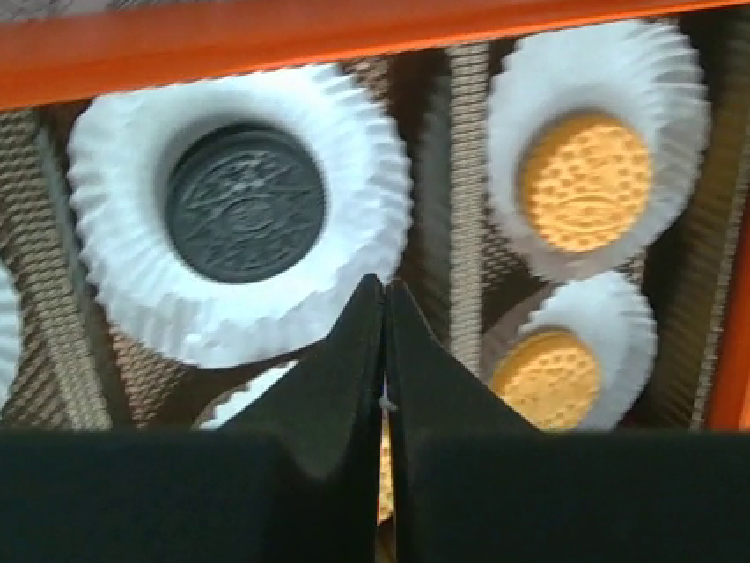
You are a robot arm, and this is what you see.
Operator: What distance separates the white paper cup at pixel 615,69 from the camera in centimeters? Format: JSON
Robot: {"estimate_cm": 24.3}
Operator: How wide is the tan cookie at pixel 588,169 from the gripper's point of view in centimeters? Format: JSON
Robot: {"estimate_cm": 4.6}
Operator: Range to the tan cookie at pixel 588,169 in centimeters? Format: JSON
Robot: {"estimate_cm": 25.1}
